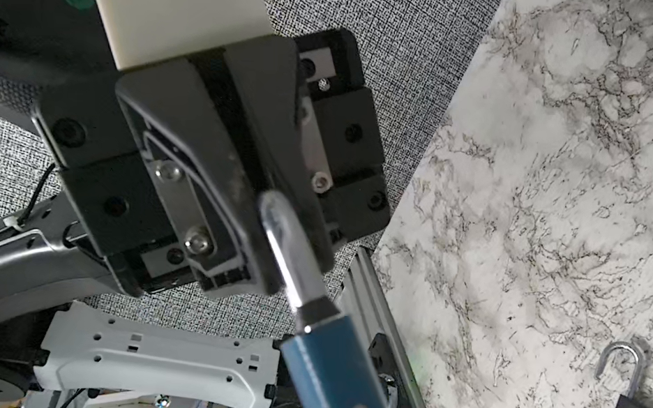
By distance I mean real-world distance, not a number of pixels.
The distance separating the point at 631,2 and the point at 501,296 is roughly 0.266 m.
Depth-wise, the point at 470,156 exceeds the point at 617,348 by 0.291 m.
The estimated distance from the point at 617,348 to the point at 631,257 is 0.066 m.
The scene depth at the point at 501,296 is 0.413 m.
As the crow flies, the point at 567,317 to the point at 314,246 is 0.312 m.
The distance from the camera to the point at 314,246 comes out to 0.092 m.
